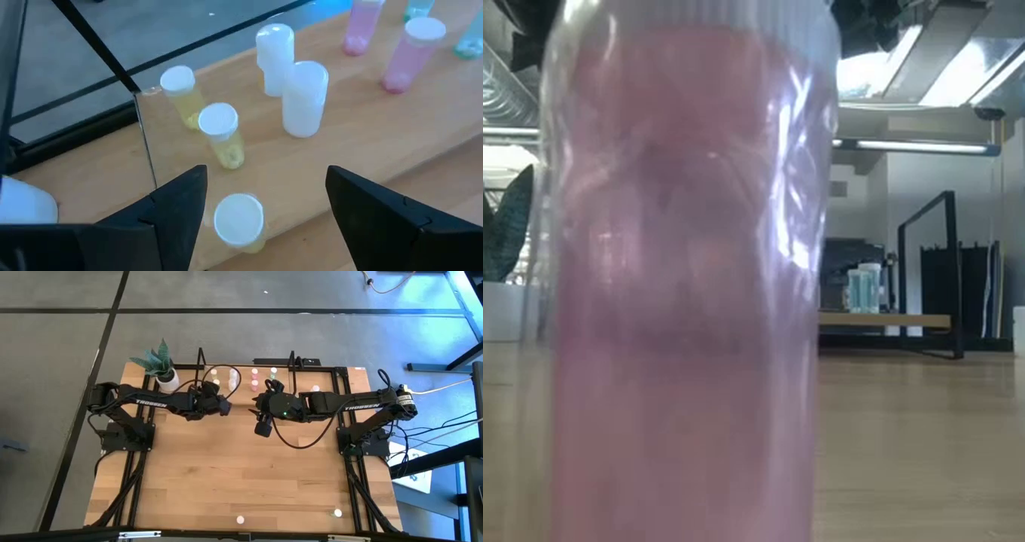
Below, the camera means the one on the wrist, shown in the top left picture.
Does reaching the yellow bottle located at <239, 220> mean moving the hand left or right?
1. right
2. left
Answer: 2. left
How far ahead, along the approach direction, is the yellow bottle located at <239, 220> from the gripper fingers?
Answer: 0.9 cm
